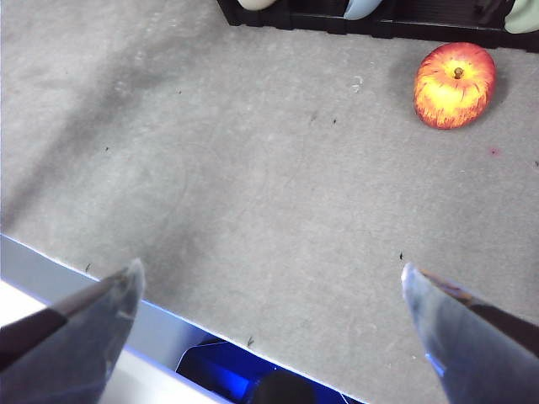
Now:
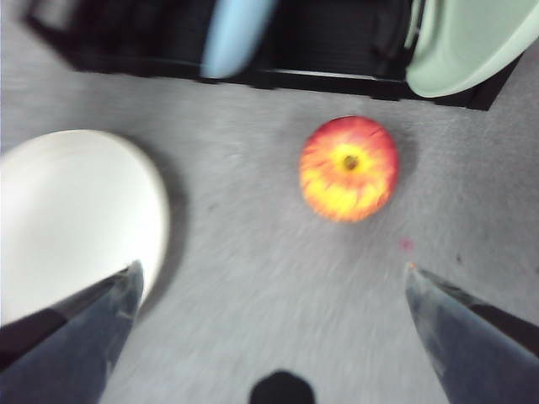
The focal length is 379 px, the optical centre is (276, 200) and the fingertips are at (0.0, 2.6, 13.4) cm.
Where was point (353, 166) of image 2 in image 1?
[461, 75]
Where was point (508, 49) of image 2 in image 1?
out of view
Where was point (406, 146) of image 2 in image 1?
[499, 81]
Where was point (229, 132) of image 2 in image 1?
[352, 69]
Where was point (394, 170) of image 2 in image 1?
[493, 79]
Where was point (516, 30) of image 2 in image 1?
out of view
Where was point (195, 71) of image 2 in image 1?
[329, 22]
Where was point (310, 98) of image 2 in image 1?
[420, 45]
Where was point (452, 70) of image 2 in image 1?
out of view
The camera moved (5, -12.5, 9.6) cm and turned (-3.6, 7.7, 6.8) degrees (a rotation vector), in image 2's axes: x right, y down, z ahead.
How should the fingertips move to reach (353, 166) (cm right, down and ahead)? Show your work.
Match in image 1: (461, 75)
Lens distortion: small
With the camera's turn undone = (461, 75) rotated by (3.6, -7.7, -6.8) degrees = (388, 38)
Disparity in y = 38 - 166 = -128 px
Pixels from centre = 38 - 200 = -162 px
Depth = (focal length * move down - pixels from centre * move ahead) / disparity = (379 * (-12.5) - (-162) * 9.6) / (-128) = (-4737.5 - (-1555.2)) / (-128) = -3182.3 / (-128) = 24.9 cm
Right of the camera = (x - centre x) * depth / focal length = (353 - 276) * 24.9 / 379 = 5.1 cm
Down from the camera = (y - centre y) * depth / focal length = (166 - 200) * 24.9 / 379 = -2.2 cm
Offset = (right, down, depth) - fingertips = (5.1, -2.2, 24.9) - (0.0, 2.6, 13.4) = (5.1, -4.8, 11.5) cm
Would closing now pinch that exact spot? no
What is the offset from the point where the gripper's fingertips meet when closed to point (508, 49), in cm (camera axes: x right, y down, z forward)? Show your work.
Match in image 1: out of view, so can't triangulate
Estimated depth ~ 19.1 cm
Right of the camera = (x - centre x) * depth / focal length = (508 - 276) * 19.1 / 379 = 11.7 cm
Down from the camera = (y - centre y) * depth / focal length = (49 - 200) * 19.1 / 379 = -7.6 cm
Offset = (right, down, depth) - fingertips = (11.7, -7.6, 19.1) - (0.0, 2.6, 13.4) = (11.7, -10.2, 5.7) cm
Would closing now pinch that exact spot? no
